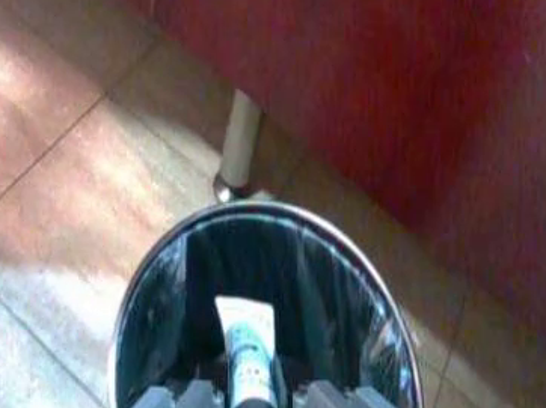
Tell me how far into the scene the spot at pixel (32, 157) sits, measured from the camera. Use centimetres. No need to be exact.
70 cm.

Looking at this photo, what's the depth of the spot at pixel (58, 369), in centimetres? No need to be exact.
57 cm.

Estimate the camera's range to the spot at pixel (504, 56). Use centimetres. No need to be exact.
42 cm.

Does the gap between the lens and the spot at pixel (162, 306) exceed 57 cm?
No.

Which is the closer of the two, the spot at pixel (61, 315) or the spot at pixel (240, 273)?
The spot at pixel (240, 273).

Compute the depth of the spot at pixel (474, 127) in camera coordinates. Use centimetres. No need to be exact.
46 cm.

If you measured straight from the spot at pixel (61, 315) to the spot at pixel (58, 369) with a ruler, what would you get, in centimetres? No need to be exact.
6 cm.

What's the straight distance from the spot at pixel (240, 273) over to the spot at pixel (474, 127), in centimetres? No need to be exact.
23 cm.

